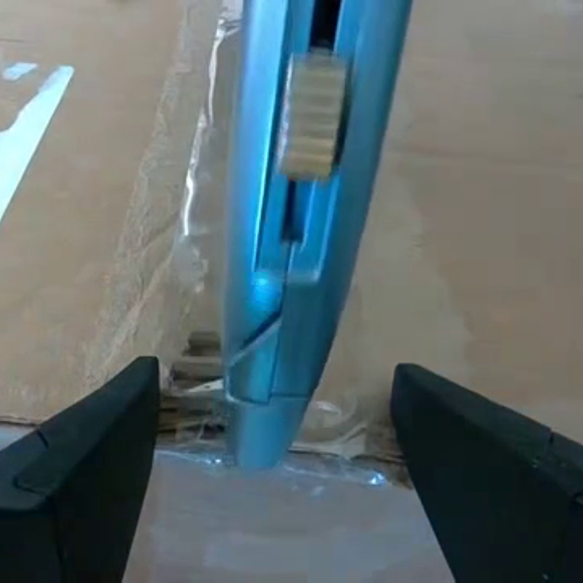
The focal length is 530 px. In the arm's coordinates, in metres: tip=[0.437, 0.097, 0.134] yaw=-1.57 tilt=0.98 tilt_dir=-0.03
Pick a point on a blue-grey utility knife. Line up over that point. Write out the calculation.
Blue-grey utility knife: at (279, 243)
Where the gripper would land: (282, 387)
Error right in the picture ~ -0.006 m
Error up in the picture ~ 0.001 m
Picture right, in the arm's axes = (cos(yaw), sin(yaw)) = (cos(-1.57), sin(-1.57)) = (0.001, -1.000)
Picture up, in the arm's axes = (-sin(yaw), cos(yaw)) = (1.000, 0.001)
Move = error right * picture right + error up * picture up = -0.006 * (0.001, -1.000) + 0.001 * (1.000, 0.001) = (0.001, 0.006) m
Target = tip + move = (0.437, 0.097) + (0.001, 0.006) = (0.438, 0.103) m
Length of the move = sqrt(0.001**2 + 0.006**2) = 0.006 m
Lined up before moving (within 0.02 m)? 0.006 < 0.02, so yes
